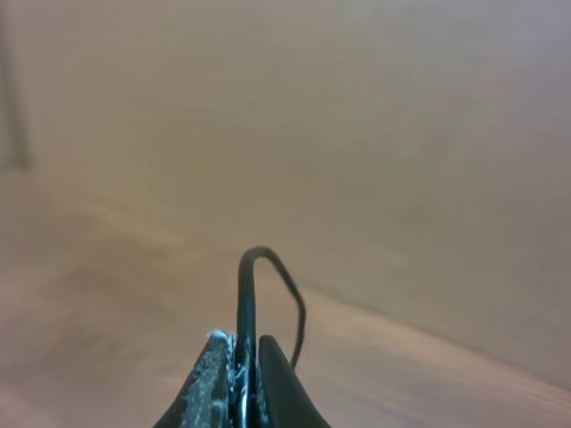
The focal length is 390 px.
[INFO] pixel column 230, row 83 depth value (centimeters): 58.0
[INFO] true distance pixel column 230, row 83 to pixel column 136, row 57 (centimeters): 18.6
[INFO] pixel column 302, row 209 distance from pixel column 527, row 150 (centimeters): 30.5
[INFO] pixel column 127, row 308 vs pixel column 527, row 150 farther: pixel column 127, row 308
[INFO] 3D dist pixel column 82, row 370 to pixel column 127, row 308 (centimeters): 11.3
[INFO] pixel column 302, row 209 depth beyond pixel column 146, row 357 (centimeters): 12.6
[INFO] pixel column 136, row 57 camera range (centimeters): 62.9
